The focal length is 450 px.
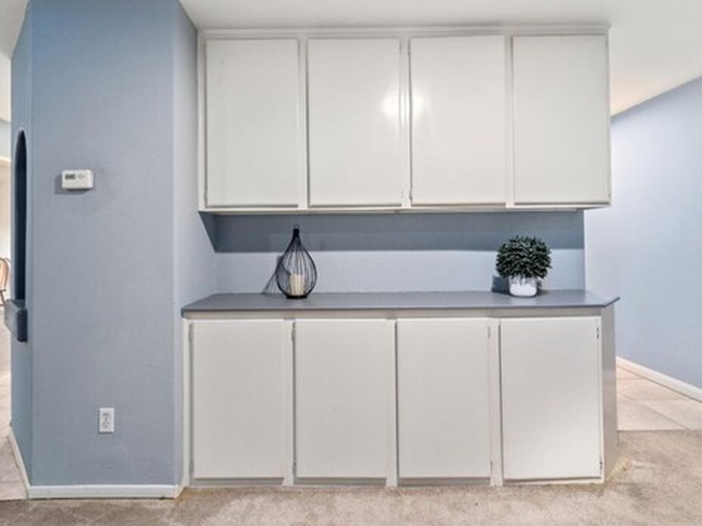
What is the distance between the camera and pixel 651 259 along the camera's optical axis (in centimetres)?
387

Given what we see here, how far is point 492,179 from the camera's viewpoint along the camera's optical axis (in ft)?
7.95

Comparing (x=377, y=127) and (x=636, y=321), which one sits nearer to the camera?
(x=377, y=127)

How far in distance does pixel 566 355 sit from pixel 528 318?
253mm

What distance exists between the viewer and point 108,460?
211 centimetres

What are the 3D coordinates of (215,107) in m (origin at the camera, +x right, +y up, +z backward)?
(-0.73, 0.83, -2.34)

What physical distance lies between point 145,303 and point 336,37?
1.67 metres

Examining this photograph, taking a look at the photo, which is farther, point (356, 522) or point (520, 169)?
point (520, 169)

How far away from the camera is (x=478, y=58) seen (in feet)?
7.84

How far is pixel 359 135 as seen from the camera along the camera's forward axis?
2377 millimetres

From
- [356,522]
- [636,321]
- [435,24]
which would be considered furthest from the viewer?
[636,321]

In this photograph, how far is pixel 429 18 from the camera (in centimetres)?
232

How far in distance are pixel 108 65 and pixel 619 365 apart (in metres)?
4.62

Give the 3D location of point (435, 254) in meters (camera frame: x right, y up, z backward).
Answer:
(0.50, 0.05, -2.76)

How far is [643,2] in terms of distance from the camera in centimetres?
222

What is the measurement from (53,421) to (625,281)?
4424mm

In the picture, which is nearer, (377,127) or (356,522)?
(356,522)

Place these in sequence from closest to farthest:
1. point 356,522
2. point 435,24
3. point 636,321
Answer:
point 356,522
point 435,24
point 636,321

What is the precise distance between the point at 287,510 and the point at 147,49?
7.31ft

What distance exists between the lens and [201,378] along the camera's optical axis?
7.15 feet

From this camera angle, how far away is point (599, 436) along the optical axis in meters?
2.28

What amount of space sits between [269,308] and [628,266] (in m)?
3.46

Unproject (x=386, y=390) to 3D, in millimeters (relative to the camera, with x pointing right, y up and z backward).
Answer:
(166, -612, -2216)
